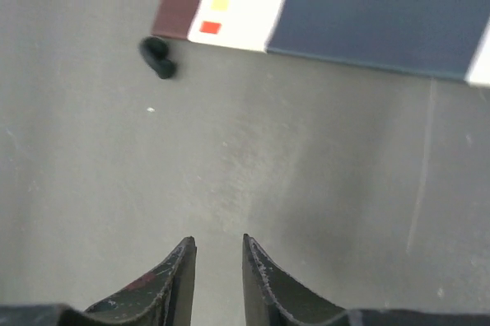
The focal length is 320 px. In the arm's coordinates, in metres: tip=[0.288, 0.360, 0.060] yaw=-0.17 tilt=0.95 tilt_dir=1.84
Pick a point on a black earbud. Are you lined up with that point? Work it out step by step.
Black earbud: pixel (153, 47)
Spot straight below the gripper: (258, 232)
Gap right in the picture ≈ -0.065 m
Gap up in the picture ≈ 0.113 m
Picture right, in the arm's axes = (cos(yaw), sin(yaw)) = (cos(-0.17), sin(-0.17)) = (0.986, -0.169)
Picture up, in the arm's axes = (-sin(yaw), cos(yaw)) = (0.169, 0.986)
Move = gap right × picture right + gap up × picture up = -0.065 × (0.986, -0.169) + 0.113 × (0.169, 0.986) = (-0.045, 0.122) m
New position = tip + move = (0.288, 0.360) + (-0.045, 0.122) = (0.243, 0.482) m
Distance to move = √((-0.045)² + 0.122²) = 0.130 m
Lined up (within 0.02 m)? 0.130 ≥ 0.02, so no
